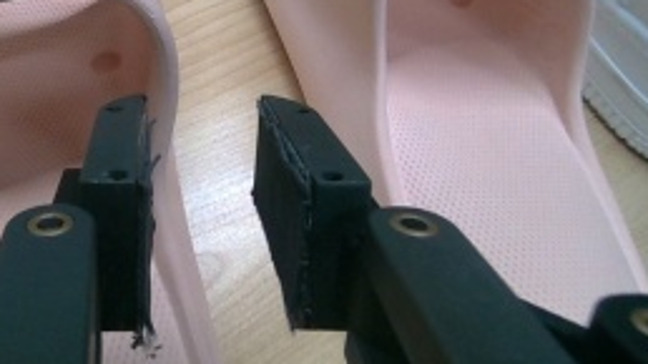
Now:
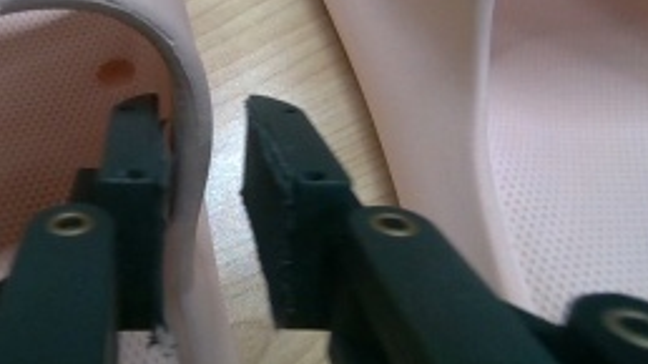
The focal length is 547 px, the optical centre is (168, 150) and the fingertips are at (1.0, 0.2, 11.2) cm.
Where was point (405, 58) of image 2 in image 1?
[328, 55]
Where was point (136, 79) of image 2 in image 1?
[122, 68]
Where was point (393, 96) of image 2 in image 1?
[320, 85]
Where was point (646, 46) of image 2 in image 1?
[512, 52]
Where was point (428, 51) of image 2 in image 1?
[343, 48]
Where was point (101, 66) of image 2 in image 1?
[94, 57]
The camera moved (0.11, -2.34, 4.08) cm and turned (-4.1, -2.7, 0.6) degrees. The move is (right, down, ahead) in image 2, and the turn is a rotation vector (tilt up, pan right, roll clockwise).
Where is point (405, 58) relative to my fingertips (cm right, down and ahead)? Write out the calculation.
Match in image 1: (328, 55)
Lens distortion: small
With the camera's turn undone = (328, 55) rotated by (4.1, 2.7, -0.6) degrees = (358, 10)
Shift in y = 10 - 58 = -48 px
Pixels from centre = 10 - 150 = -140 px
Depth = (focal length * move down - pixels from centre * move ahead) / shift = (547 * (-2.34) - (-140) * 4.08) / (-48) = (-1279.98 - (-571.2)) / (-48) = -708.78 / (-48) = 14.8 cm
Right of the camera = (x - centre x) * depth / focal length = (405 - 168) * 14.8 / 547 = 6.4 cm
Down from the camera = (y - centre y) * depth / focal length = (58 - 150) * 14.8 / 547 = -2.5 cm
Offset = (right, down, depth) - fingertips = (6.4, -2.5, 14.8) - (1.0, 0.2, 11.2) = (5.4, -2.7, 3.6) cm
Between the fingers? no
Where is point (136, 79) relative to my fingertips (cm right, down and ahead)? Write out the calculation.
Match in image 1: (122, 68)
Lens distortion: small
With the camera's turn undone = (122, 68) rotated by (4.1, 2.7, -0.6) degrees = (146, 28)
Shift in y = 28 - 79 = -51 px
Pixels from centre = 28 - 150 = -122 px
Depth = (focal length * move down - pixels from centre * move ahead) / shift = (547 * (-2.34) - (-122) * 4.08) / (-51) = (-1279.98 - (-497.76)) / (-51) = -782.22 / (-51) = 15.3 cm
Right of the camera = (x - centre x) * depth / focal length = (136 - 168) * 15.3 / 547 = -0.9 cm
Down from the camera = (y - centre y) * depth / focal length = (79 - 150) * 15.3 / 547 = -2.0 cm
Offset = (right, down, depth) - fingertips = (-0.9, -2.0, 15.3) - (1.0, 0.2, 11.2) = (-1.9, -2.2, 4.1) cm
Between the fingers? no
